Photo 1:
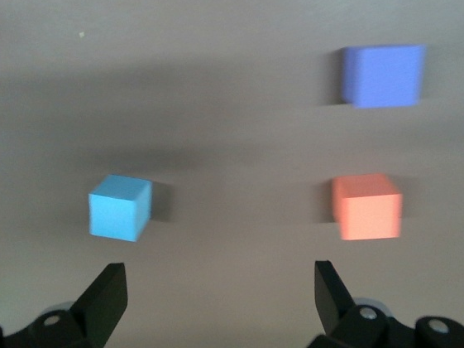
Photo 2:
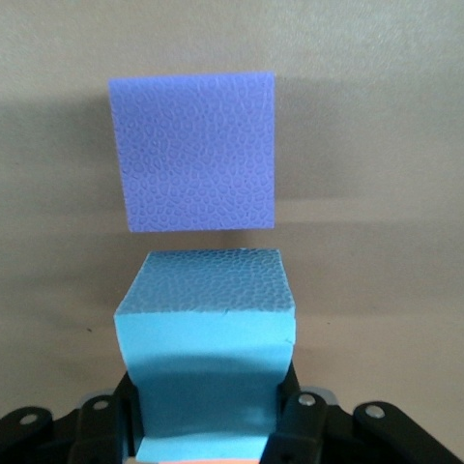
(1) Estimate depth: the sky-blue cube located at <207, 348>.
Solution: Approx. 12.8 centimetres
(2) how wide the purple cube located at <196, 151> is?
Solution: Approx. 6.2 centimetres
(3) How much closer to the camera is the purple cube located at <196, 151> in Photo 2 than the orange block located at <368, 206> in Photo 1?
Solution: 23.2 centimetres
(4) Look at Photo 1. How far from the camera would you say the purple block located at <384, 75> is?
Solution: Approx. 32.5 centimetres
